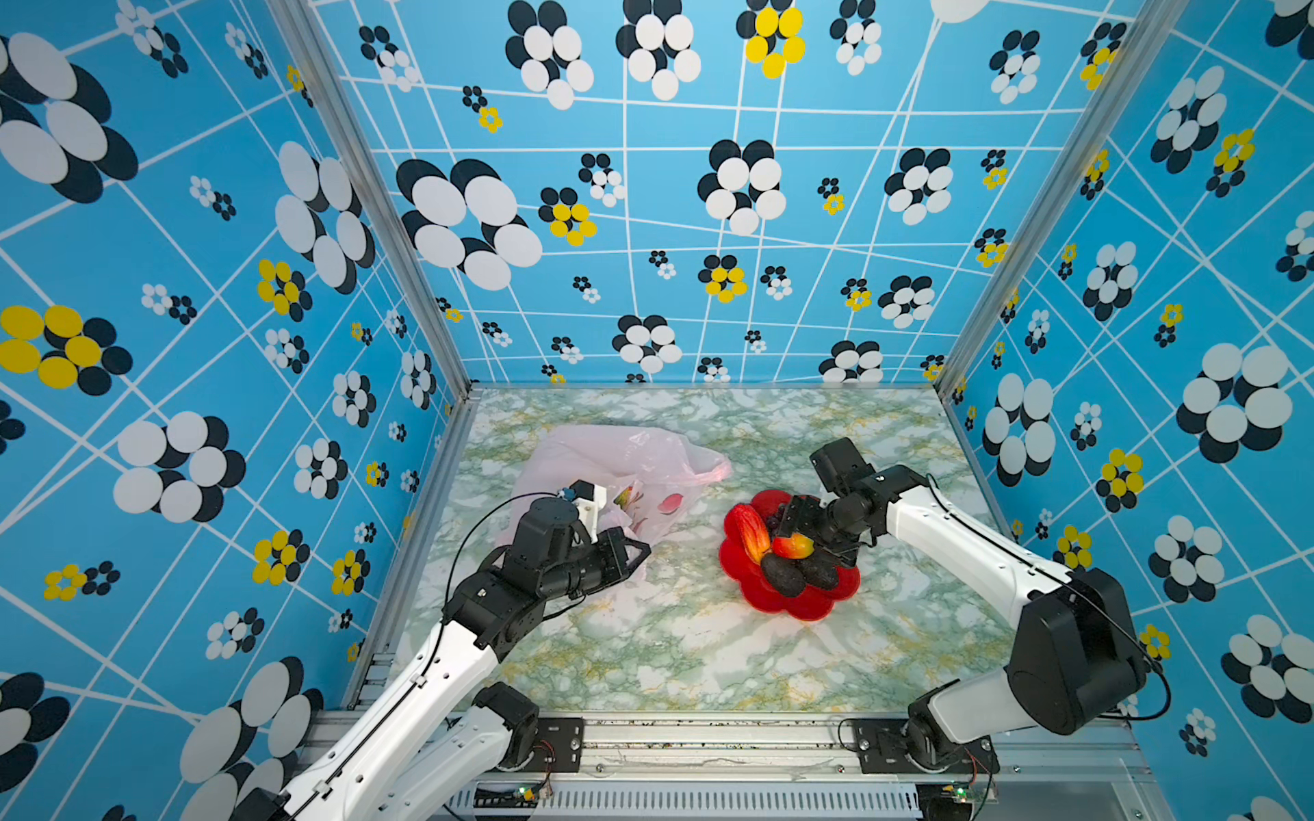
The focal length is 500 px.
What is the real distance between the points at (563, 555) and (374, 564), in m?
0.555
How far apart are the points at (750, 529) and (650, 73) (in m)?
0.767
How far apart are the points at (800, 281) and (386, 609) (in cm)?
103.8
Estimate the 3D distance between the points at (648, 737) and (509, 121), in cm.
100.6
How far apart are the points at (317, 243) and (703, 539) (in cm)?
80.8
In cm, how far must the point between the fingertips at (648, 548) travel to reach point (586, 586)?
13.0
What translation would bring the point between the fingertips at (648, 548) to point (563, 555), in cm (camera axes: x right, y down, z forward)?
-9.1, -2.9, -15.8
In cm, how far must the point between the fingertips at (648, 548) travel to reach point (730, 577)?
21.1
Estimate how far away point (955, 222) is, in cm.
95.2
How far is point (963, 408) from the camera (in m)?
1.205
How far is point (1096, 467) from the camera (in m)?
0.837
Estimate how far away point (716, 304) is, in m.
1.095
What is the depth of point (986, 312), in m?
1.064
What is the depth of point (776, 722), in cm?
78.6
